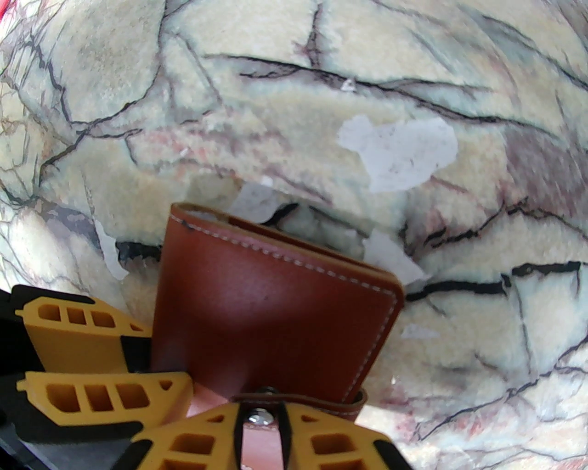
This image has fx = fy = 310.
tool tip to the card holder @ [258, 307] ... 3.0 cm
